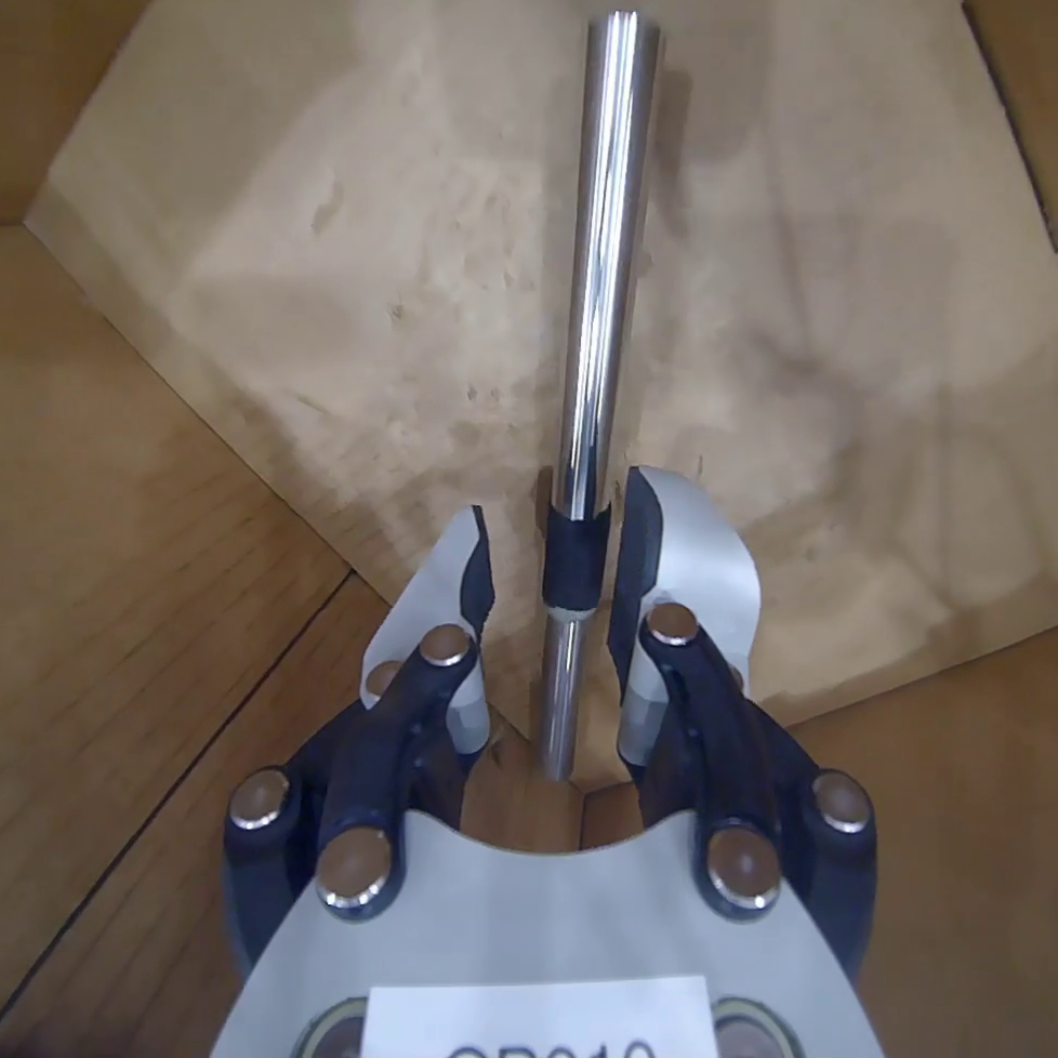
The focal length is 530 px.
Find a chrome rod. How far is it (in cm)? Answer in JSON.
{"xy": [605, 241], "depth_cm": 11.1}
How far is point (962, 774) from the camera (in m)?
0.157
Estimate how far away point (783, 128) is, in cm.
11.5
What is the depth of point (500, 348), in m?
0.148
